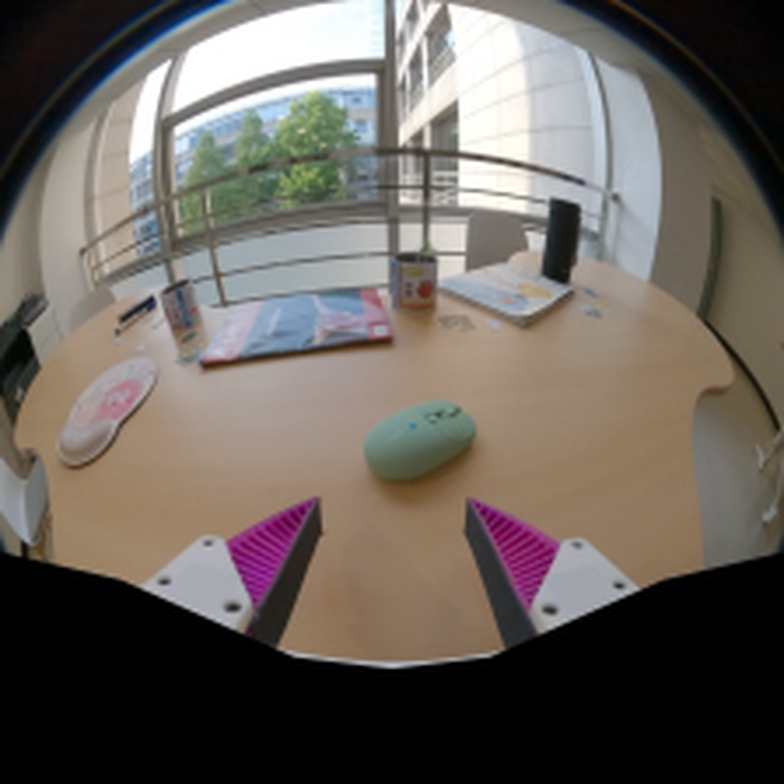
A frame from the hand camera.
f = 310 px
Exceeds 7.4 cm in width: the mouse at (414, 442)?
No

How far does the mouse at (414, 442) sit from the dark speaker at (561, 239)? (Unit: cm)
Best guess: 64.1 cm.

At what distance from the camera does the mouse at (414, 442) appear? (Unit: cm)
23.2 cm.

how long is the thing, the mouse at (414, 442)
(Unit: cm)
Best guess, 9.1 cm.

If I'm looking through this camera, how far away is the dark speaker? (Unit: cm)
57.0 cm or so.

